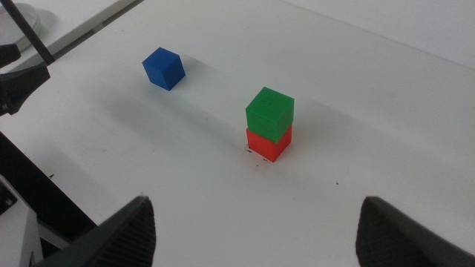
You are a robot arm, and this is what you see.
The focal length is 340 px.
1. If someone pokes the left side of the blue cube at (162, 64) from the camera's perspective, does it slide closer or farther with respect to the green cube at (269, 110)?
closer
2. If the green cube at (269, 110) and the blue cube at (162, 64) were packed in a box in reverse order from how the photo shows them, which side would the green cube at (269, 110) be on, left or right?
left
